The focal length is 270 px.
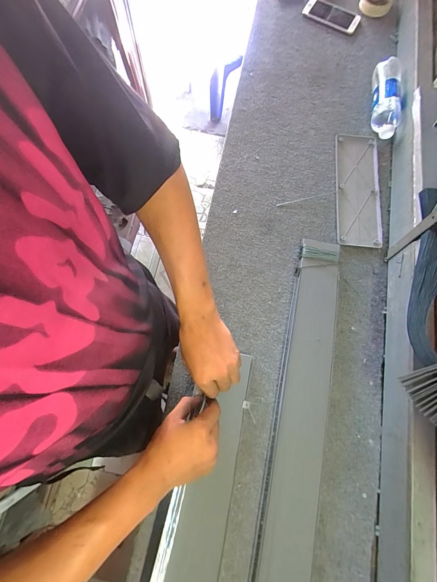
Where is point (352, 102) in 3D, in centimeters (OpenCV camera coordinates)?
(33.2, -46.7, 67.0)

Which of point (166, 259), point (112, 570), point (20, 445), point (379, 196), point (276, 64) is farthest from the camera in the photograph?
point (112, 570)

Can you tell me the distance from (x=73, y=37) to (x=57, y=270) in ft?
0.614

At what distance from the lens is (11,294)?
0.187 metres

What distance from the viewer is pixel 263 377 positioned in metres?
0.523

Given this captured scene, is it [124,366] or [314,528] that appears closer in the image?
[124,366]

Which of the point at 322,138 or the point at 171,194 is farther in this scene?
the point at 322,138

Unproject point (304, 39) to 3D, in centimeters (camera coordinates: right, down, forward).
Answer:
(22.2, -65.4, 70.3)

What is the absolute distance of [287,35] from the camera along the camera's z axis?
0.712 m

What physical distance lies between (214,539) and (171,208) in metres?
0.539

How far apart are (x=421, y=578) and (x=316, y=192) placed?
68.1 centimetres

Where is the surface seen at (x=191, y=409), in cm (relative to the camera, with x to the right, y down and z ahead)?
(-4.3, 18.9, 43.0)

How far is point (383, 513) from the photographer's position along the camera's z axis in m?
0.456

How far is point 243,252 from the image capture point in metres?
0.584

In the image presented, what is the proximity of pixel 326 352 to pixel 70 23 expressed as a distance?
1.798 ft

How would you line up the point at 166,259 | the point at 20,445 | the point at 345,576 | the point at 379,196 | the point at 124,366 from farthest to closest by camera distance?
the point at 379,196, the point at 345,576, the point at 166,259, the point at 124,366, the point at 20,445

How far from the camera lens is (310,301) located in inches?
21.44

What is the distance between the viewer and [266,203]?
61.3 cm

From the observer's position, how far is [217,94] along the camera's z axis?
174.8 centimetres

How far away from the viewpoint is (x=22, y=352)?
20.8 centimetres

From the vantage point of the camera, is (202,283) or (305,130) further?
(305,130)

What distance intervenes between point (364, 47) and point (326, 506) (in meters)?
1.053

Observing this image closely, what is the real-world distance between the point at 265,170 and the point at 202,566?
78.1cm
